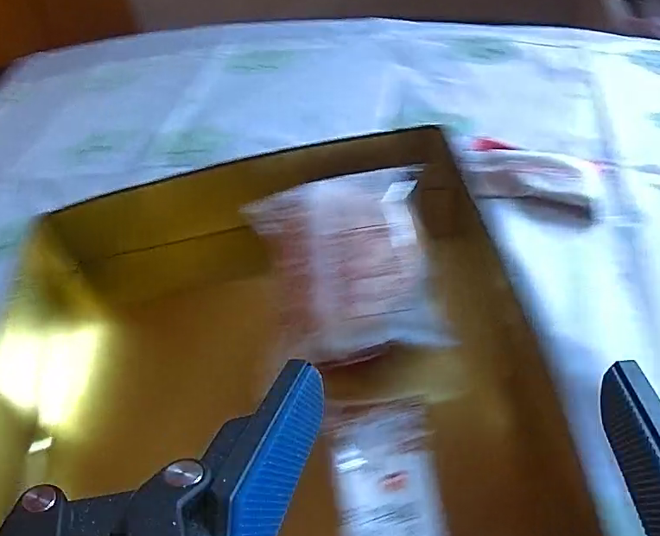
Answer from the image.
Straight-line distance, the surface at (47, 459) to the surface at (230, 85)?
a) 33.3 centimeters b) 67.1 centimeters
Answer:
a
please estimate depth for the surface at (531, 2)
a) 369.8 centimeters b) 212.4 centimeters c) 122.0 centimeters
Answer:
c
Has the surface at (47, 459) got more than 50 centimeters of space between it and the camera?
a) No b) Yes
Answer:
a
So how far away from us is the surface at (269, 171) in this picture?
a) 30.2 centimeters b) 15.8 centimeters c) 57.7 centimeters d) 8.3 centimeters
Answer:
a
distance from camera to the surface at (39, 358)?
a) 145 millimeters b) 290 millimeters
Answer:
b
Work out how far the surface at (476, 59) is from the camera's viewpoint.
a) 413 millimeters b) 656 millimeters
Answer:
a
